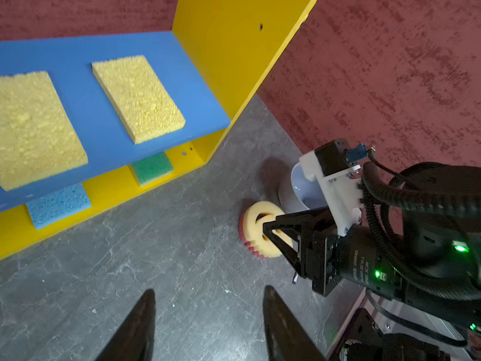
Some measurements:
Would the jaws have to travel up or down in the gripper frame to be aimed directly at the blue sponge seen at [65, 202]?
down
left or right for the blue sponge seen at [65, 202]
left
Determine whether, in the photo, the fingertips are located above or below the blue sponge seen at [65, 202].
below
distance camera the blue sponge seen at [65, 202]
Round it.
0.33 meters
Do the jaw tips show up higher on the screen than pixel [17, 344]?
yes
